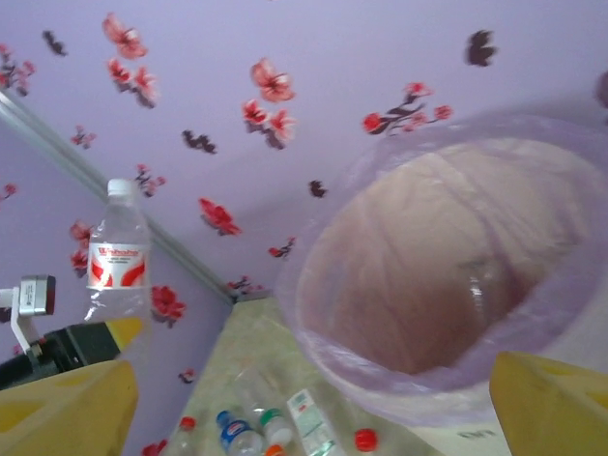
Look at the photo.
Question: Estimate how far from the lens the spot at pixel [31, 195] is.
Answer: 75.6cm

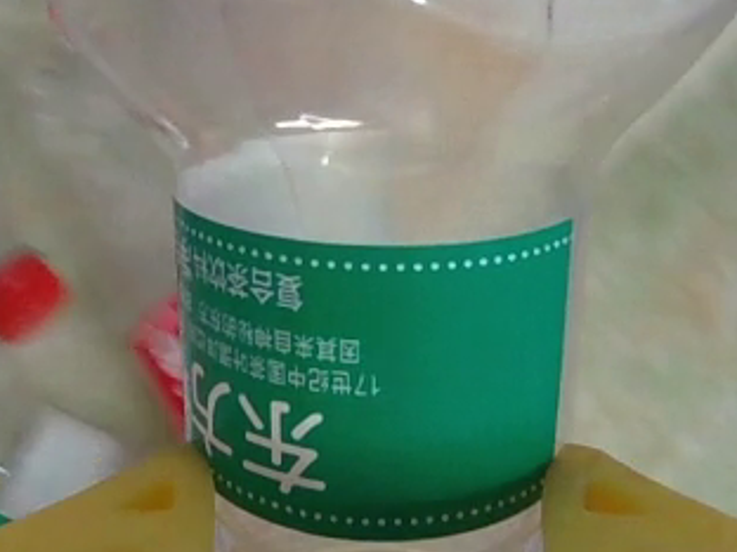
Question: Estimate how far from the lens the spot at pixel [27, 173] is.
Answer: 37.8cm

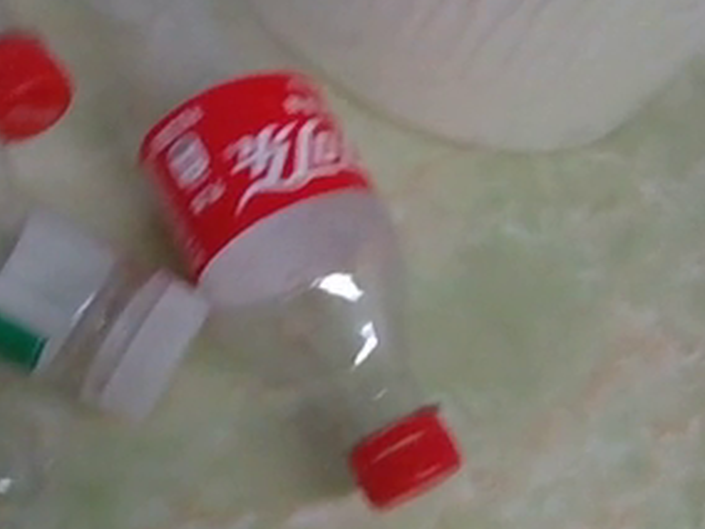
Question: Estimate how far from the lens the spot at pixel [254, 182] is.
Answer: 27.7cm

